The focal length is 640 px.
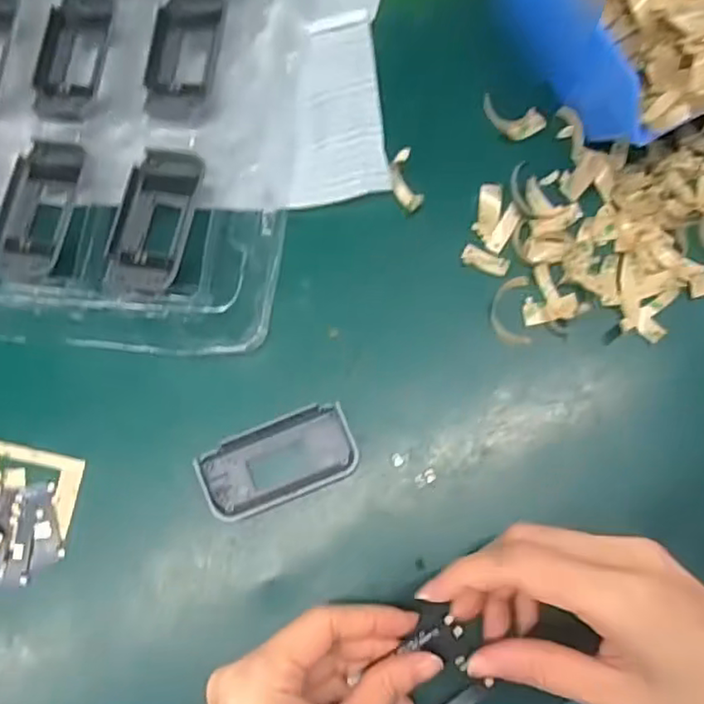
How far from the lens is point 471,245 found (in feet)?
1.116

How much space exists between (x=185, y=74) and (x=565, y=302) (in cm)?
23.0

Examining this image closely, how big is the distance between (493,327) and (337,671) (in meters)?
0.183

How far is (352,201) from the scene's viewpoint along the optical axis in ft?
1.128

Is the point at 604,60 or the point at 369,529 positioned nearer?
the point at 369,529

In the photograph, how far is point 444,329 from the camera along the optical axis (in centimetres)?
32.8

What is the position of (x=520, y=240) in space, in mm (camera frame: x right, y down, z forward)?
(85, -52, 338)

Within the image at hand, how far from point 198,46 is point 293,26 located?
5.2 cm

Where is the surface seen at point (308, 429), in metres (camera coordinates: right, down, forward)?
(-0.022, 0.041, 0.314)

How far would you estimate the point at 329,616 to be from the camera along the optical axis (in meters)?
0.249

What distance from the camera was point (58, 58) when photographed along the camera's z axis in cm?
36.8

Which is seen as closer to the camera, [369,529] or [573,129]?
[369,529]

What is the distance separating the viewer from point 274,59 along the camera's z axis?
36.4 centimetres

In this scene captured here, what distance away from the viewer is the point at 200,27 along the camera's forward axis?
365 millimetres

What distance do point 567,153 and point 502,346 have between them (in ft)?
0.362

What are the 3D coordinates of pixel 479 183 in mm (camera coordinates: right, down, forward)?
(66, -82, 349)

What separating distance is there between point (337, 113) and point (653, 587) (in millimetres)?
276

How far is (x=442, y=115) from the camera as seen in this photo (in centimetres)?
35.9

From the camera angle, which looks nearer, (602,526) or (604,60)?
(602,526)

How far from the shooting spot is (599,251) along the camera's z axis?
0.338m

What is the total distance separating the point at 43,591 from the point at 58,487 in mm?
51
